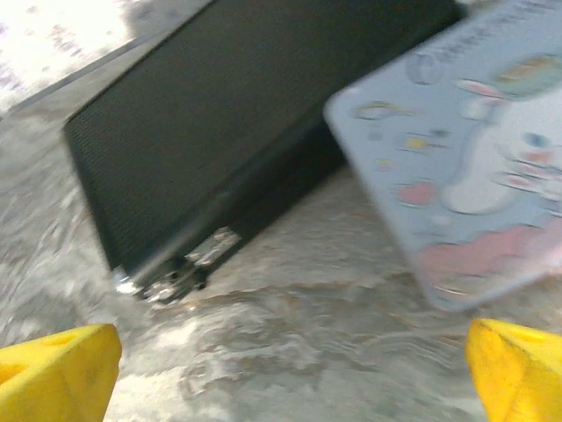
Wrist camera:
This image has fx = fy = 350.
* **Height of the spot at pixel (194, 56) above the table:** 65 mm.
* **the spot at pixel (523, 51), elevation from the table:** 75 mm.
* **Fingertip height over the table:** 136 mm.
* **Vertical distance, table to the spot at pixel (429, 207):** 72 mm.
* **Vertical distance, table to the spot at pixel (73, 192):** 0 mm.
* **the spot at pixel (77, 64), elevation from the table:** 0 mm.
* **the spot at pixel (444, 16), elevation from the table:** 64 mm.
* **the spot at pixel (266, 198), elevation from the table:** 39 mm.
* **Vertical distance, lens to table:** 229 mm.
